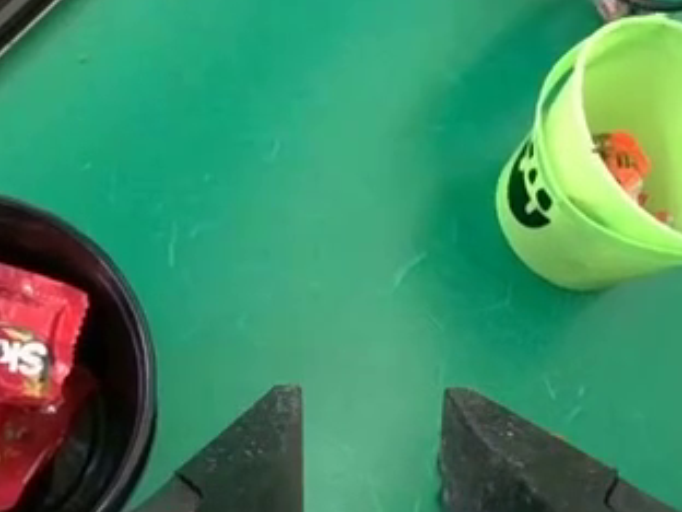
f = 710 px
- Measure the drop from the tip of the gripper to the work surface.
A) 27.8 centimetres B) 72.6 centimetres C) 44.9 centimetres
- A)
